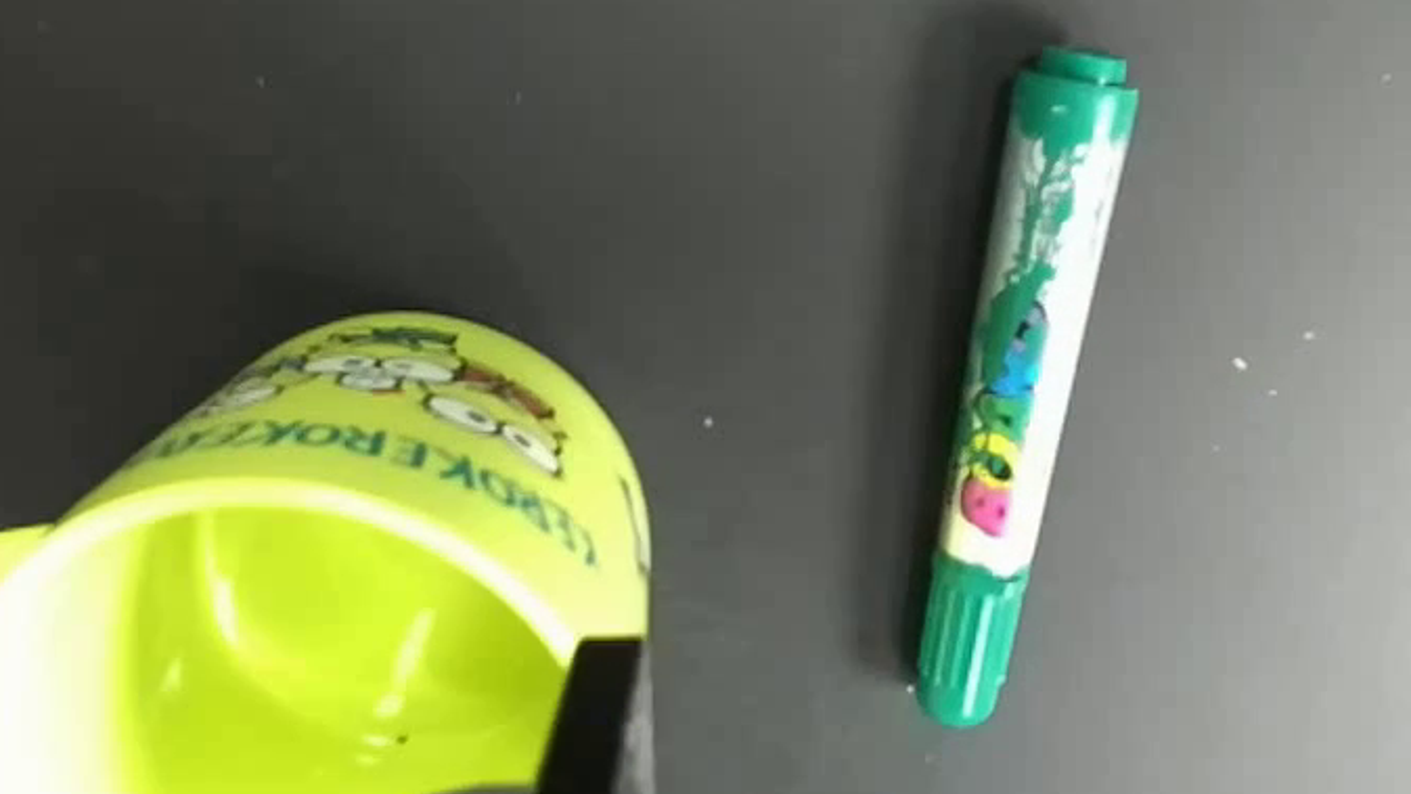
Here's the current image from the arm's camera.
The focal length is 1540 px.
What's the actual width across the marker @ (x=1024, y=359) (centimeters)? The marker @ (x=1024, y=359): about 1.8cm.
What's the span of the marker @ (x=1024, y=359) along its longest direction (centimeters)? Roughly 11.9cm at its longest.
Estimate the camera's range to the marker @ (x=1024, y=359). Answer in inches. 10.0in from the camera.
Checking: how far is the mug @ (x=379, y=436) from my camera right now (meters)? I'd estimate 0.196m.
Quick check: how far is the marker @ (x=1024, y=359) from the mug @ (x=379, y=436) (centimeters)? 10.9cm
